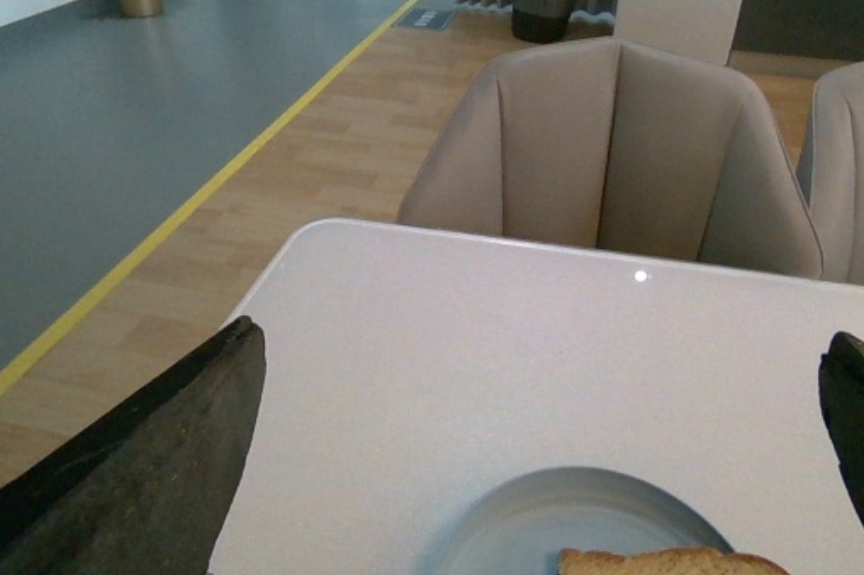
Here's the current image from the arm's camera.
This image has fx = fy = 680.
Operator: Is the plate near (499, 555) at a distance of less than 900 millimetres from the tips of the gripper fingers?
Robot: Yes.
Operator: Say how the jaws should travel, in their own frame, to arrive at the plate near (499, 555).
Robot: Right 5 millimetres, down 337 millimetres, forward 181 millimetres.
